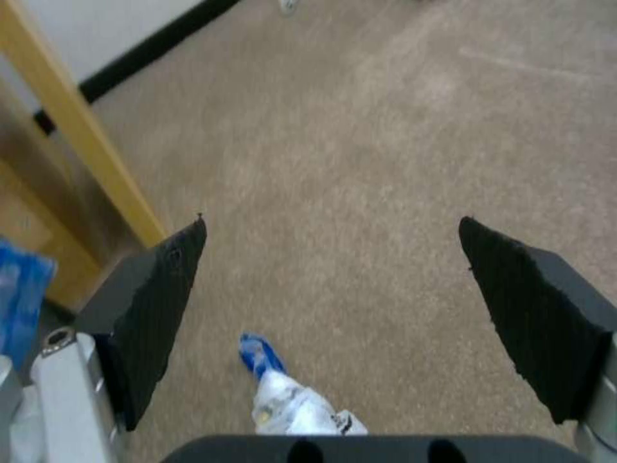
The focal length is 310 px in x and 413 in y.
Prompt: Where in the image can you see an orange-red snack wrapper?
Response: This image doesn't seem to have an orange-red snack wrapper in it.

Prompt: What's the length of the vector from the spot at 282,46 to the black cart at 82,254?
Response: I don't see the black cart anywhere in the frame.

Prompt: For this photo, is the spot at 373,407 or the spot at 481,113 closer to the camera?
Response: the spot at 373,407

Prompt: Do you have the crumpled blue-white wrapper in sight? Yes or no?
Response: yes

